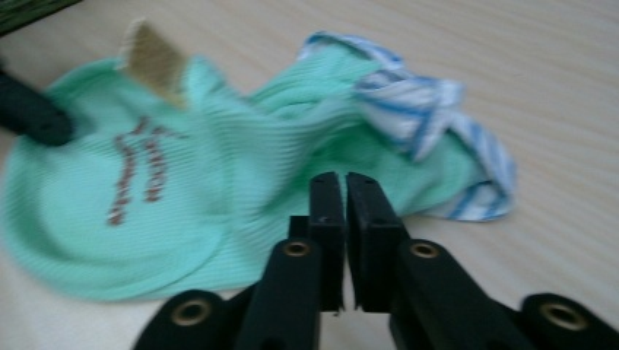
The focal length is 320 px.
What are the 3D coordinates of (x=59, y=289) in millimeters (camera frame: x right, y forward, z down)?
(-118, 148, 54)

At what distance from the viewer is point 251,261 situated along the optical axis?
0.426 feet

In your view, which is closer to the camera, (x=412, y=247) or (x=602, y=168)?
(x=412, y=247)

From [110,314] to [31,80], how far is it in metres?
0.197

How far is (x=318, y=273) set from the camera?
0.200ft

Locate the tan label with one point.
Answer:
(154, 61)

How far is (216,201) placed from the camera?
0.492 ft

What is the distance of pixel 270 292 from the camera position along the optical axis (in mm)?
56

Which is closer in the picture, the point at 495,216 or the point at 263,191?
the point at 263,191

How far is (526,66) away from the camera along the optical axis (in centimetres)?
20.6

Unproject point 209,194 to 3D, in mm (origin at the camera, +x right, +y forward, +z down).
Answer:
(-48, 154, 10)

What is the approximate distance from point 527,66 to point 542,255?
0.130 m

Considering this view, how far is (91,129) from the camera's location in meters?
0.193

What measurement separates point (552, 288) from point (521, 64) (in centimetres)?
14.4

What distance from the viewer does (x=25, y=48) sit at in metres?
0.254

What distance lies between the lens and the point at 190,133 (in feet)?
0.596

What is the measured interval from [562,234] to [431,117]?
0.085m

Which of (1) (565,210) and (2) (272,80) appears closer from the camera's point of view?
(1) (565,210)
